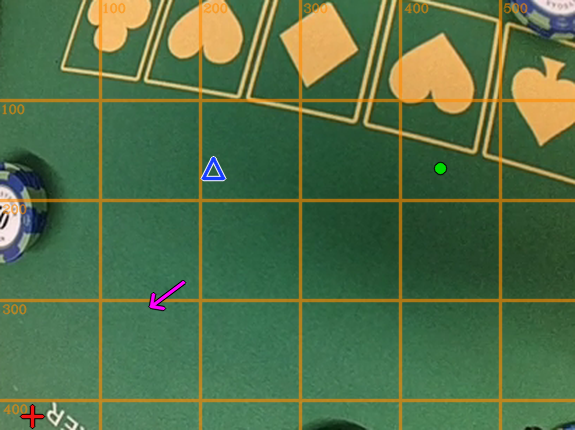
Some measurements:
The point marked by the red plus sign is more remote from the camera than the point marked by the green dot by one inch.
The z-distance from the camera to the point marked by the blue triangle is seven inches.
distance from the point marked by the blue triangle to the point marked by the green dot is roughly three inches
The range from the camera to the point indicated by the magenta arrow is seven inches.
